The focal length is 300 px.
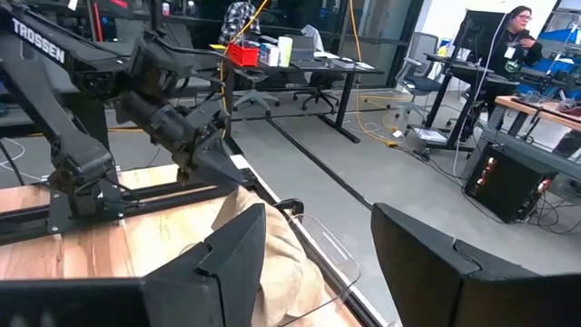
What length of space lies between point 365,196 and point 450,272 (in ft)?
7.74

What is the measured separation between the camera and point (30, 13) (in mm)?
428

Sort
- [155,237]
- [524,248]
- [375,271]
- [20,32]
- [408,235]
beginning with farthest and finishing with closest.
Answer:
[524,248] → [375,271] → [155,237] → [20,32] → [408,235]

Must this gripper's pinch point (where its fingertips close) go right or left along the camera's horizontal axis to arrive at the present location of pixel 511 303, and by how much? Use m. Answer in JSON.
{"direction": "right", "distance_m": 0.025}

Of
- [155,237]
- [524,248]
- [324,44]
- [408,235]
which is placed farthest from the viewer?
[324,44]

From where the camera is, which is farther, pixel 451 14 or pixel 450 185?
pixel 451 14

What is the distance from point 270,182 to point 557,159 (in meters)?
2.21

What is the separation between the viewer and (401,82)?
3.96 m

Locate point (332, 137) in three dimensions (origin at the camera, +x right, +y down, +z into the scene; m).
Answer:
(0.406, -0.283, 3.227)

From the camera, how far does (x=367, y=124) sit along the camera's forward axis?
145.99 inches

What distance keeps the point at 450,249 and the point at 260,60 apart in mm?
2421

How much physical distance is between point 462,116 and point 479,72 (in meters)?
0.47

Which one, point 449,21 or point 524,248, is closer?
point 524,248

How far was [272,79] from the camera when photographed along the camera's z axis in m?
3.92

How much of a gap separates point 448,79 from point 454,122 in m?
0.57

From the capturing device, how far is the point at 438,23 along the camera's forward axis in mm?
4579

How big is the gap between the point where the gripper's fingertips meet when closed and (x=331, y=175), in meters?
2.45

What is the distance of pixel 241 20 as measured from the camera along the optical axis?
2935 mm

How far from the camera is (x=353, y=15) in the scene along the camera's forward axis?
4.22 m

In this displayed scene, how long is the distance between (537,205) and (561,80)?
108.8cm

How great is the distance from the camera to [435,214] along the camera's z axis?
2275mm

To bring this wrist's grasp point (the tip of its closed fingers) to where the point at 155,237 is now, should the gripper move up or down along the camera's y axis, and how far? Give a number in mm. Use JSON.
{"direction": "down", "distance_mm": 132}

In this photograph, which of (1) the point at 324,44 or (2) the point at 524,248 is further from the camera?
(1) the point at 324,44

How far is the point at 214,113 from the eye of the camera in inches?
15.47

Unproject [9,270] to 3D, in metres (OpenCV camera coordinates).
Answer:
(-0.476, 0.177, 0.485)

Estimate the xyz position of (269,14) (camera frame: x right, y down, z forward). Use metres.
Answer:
(-0.346, -1.948, 3.818)

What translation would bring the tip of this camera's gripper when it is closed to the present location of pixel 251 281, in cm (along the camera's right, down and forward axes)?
(-2.3, 1.5, -2.7)
